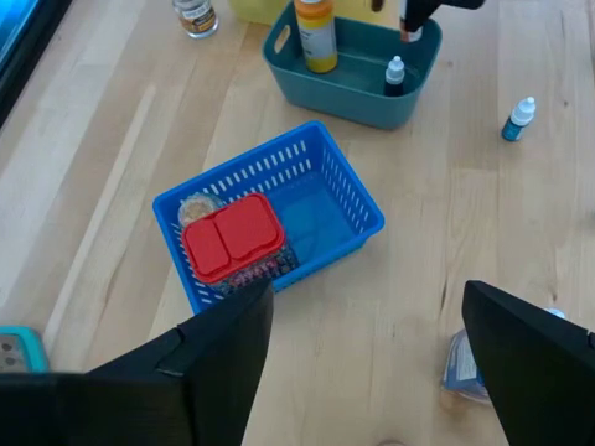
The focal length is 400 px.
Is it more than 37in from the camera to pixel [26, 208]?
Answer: No
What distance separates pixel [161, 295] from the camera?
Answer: 14.1in
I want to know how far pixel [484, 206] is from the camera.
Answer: 13.6in
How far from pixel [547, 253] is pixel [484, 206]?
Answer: 2.6in
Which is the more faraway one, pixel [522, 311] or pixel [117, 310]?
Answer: Pixel [117, 310]
